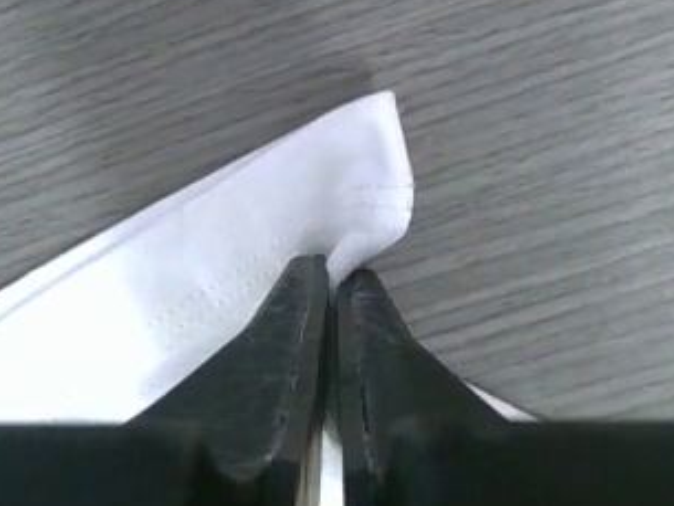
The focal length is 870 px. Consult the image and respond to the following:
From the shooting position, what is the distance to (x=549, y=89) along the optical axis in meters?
0.139

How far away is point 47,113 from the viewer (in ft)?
0.473

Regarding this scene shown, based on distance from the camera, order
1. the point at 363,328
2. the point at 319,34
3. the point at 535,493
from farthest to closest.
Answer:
the point at 319,34 > the point at 363,328 > the point at 535,493

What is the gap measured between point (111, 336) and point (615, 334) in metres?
0.089

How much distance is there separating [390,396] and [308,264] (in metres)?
0.055

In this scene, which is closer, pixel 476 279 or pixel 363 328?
pixel 363 328

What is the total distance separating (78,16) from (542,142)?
0.079m

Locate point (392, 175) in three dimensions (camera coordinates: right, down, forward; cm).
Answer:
(0.9, -1.3, 14.2)

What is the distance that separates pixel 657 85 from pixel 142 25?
0.277 feet

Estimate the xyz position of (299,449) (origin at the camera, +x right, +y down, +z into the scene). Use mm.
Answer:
(-3, 16, 75)

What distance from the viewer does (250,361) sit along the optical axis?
9.9 centimetres

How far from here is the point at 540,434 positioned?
35 millimetres

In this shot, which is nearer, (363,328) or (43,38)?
(363,328)

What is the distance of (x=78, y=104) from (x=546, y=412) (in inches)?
3.85

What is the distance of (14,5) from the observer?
139 mm

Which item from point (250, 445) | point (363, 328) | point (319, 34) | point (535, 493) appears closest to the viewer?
point (535, 493)

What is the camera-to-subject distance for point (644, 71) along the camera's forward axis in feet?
0.451

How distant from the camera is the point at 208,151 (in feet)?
0.476

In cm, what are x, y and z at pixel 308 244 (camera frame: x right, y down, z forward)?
(-0.5, -0.2, 14.7)

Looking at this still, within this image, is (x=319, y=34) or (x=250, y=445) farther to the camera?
(x=319, y=34)

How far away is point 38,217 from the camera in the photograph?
0.150m

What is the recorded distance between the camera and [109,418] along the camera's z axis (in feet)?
0.525

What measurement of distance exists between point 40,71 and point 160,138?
0.074 ft
